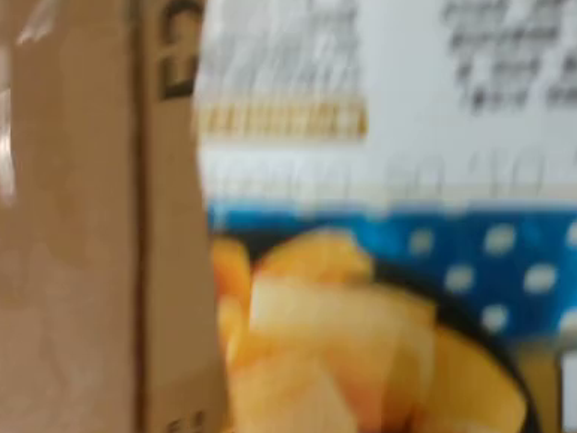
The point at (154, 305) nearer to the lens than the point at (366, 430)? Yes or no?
no
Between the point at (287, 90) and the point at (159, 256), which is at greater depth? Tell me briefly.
Farther: the point at (159, 256)
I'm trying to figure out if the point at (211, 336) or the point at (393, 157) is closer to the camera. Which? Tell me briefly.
The point at (393, 157), by the look of it.
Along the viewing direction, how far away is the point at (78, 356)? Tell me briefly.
About 9.3 inches from the camera.
